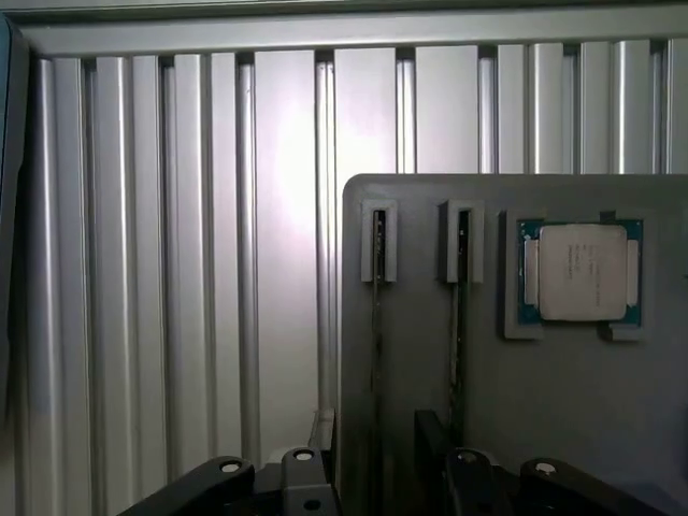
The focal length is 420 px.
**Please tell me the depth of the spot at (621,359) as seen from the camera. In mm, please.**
approx. 196 mm

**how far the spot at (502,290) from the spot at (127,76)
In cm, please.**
approx. 21 cm

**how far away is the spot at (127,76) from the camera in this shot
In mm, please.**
approx. 212 mm

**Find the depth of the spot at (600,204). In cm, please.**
approx. 19 cm

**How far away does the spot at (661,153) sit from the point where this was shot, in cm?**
approx. 20 cm

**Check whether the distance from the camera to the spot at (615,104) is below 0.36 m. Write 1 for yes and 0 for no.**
1

